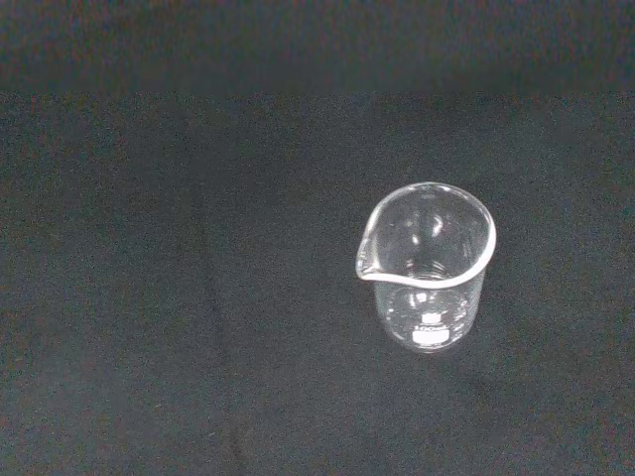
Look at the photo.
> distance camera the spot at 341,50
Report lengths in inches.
17.8 in
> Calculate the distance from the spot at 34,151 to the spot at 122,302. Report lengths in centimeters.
15.3 cm
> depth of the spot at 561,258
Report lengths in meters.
0.336 m
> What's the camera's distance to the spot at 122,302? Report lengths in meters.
0.354 m
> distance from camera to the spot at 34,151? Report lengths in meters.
0.432 m
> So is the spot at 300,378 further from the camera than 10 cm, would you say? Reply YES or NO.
YES
